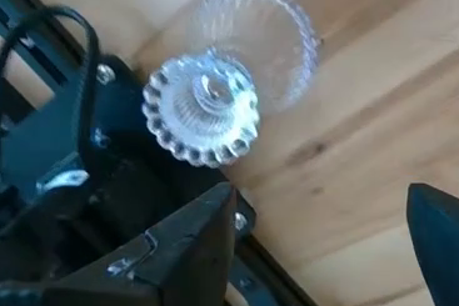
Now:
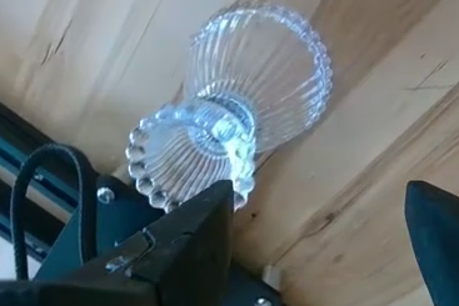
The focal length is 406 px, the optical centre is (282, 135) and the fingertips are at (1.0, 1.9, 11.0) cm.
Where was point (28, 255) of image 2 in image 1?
[0, 138]
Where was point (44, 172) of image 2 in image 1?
[34, 37]
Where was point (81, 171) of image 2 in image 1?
[89, 53]
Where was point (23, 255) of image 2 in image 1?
out of view
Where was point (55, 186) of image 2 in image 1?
[44, 55]
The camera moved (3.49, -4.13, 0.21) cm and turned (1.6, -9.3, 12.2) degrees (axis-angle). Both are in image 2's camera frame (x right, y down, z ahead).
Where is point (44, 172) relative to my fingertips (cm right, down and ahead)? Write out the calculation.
Match in image 1: (34, 37)
Lens distortion: small
Without the rotation = (34, 37) rotated by (-1.6, 9.3, -12.2) degrees = (105, 100)
Shift in y = 100 - 172 = -72 px
Pixels from centre = 100 - 135 = -35 px
Depth = (focal length × move down - pixels from centre × move ahead) / shift = (406 × (-4.13) - (-35) × 0.21) / (-72) = (-1676.78 - (-7.35)) / (-72) = -1669.43 / (-72) = 23.2 cm
Right of the camera ≈ -13.8 cm
Down from the camera ≈ 2.2 cm
From the fingertips = (right, down, depth) - fingertips = (-13.8, 2.2, 23.2) - (1.0, 1.9, 11.0) = (-14.8, 0.3, 12.2) cm
Between the fingers? no
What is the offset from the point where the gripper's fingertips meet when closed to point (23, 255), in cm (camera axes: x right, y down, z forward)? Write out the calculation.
Match in image 1: out of view, so can't triangulate
Depth by eye ≈ 23.9 cm
Right of the camera ≈ -15.5 cm
Down from the camera ≈ 7.2 cm
From the fingertips = (right, down, depth) - fingertips = (-15.5, 7.2, 23.9) - (1.0, 1.9, 11.0) = (-16.5, 5.3, 12.9) cm
Between the fingers? no
